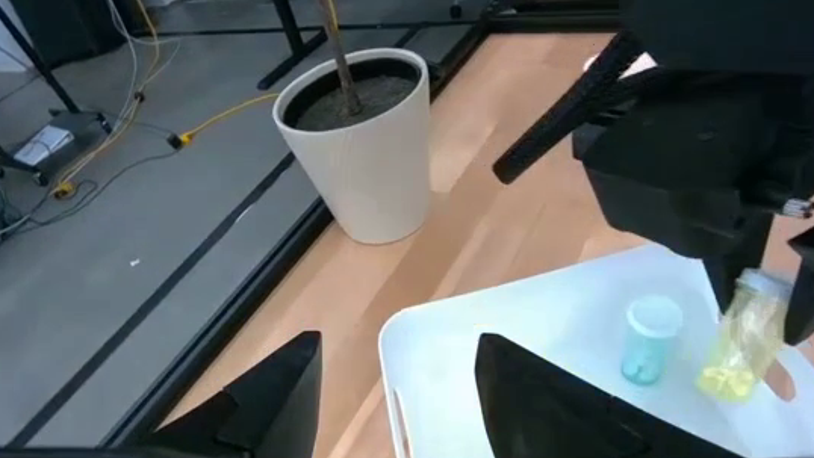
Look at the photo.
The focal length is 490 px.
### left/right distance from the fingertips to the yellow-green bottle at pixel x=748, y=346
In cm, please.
18.1 cm right

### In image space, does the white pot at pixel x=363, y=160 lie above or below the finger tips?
above

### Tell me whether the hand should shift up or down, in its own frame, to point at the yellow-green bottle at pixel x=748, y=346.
down

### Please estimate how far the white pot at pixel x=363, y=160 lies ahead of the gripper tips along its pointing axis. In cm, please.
30.1 cm

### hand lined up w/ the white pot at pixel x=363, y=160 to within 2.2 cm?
yes

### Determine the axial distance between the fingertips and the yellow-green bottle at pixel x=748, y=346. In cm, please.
11.5 cm

